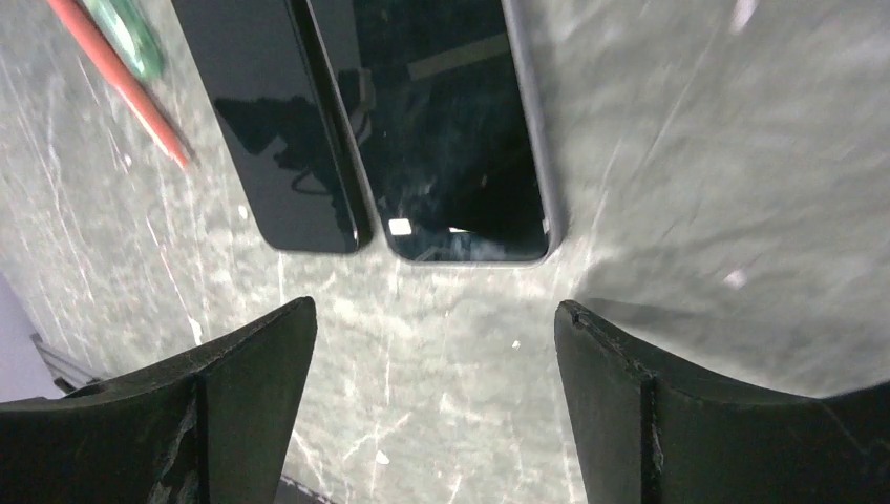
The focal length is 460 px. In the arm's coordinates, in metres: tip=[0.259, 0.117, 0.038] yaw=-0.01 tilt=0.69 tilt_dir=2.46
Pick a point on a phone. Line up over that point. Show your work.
Phone: pixel (430, 63)
Spot straight below the gripper: (480, 271)
Gap right in the picture ≈ -0.014 m
Gap up in the picture ≈ 0.073 m
Picture right, in the arm's axes = (cos(yaw), sin(yaw)) = (cos(-0.01), sin(-0.01)) = (1.000, -0.010)
Picture up, in the arm's axes = (-sin(yaw), cos(yaw)) = (0.010, 1.000)
Move = gap right × picture right + gap up × picture up = -0.014 × (1.000, -0.010) + 0.073 × (0.010, 1.000) = (-0.013, 0.073) m
Goal = tip + move = (0.259, 0.117) + (-0.013, 0.073) = (0.246, 0.190) m
Distance to move = √((-0.013)² + 0.073²) = 0.074 m
Lined up before moving (within 0.02 m)? 0.074 ≥ 0.02, so no
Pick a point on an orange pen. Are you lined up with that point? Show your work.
Orange pen: pixel (87, 36)
Spot straight below the gripper: (480, 271)
Gap right in the picture ≈ -0.231 m
Gap up in the picture ≈ 0.080 m
Picture right, in the arm's axes = (cos(yaw), sin(yaw)) = (cos(-0.01), sin(-0.01)) = (1.000, -0.010)
Picture up, in the arm's axes = (-sin(yaw), cos(yaw)) = (0.010, 1.000)
Move = gap right × picture right + gap up × picture up = -0.231 × (1.000, -0.010) + 0.080 × (0.010, 1.000) = (-0.230, 0.082) m
Goal = tip + move = (0.259, 0.117) + (-0.230, 0.082) = (0.029, 0.199) m
Distance to move = √((-0.230)² + 0.082²) = 0.244 m
Lined up (within 0.02 m)? 0.244 ≥ 0.02, so no
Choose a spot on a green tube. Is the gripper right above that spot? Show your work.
Green tube: pixel (143, 58)
Spot straight below the gripper: (480, 271)
Gap right in the picture ≈ -0.181 m
Gap up in the picture ≈ 0.070 m
Picture right, in the arm's axes = (cos(yaw), sin(yaw)) = (cos(-0.01), sin(-0.01)) = (1.000, -0.010)
Picture up, in the arm's axes = (-sin(yaw), cos(yaw)) = (0.010, 1.000)
Move = gap right × picture right + gap up × picture up = -0.181 × (1.000, -0.010) + 0.070 × (0.010, 1.000) = (-0.180, 0.072) m
Goal = tip + move = (0.259, 0.117) + (-0.180, 0.072) = (0.079, 0.189) m
Distance to move = √((-0.180)² + 0.072²) = 0.194 m
Lined up (within 0.02 m)? 0.194 ≥ 0.02, so no
